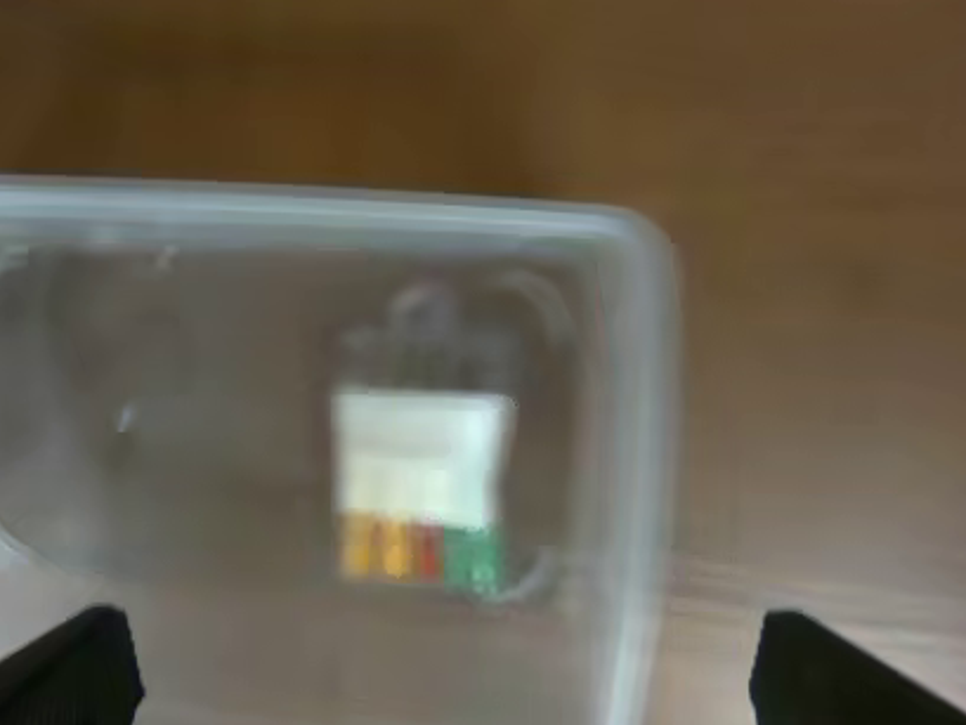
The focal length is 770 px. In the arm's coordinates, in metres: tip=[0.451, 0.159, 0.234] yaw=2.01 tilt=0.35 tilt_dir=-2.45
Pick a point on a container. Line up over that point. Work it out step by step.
Container: pixel (31, 364)
Spot straight below the gripper: (491, 391)
Gap right in the picture ≈ -0.215 m
Gap up in the picture ≈ 0.009 m
Picture right, in the arm's axes = (cos(yaw), sin(yaw)) = (cos(2.01), sin(2.01)) = (-0.425, 0.905)
Picture up, in the arm's axes = (-sin(yaw), cos(yaw)) = (-0.905, -0.425)
Move = gap right × picture right + gap up × picture up = -0.215 × (-0.425, 0.905) + 0.009 × (-0.905, -0.425) = (0.083, -0.198) m
New position = tip + move = (0.451, 0.159) + (0.083, -0.198) = (0.534, -0.039) m
Distance to move = √(0.083² + (-0.198)²) = 0.215 m
Lined up before the move (within 0.02 m)? 0.215 ≥ 0.02, so no
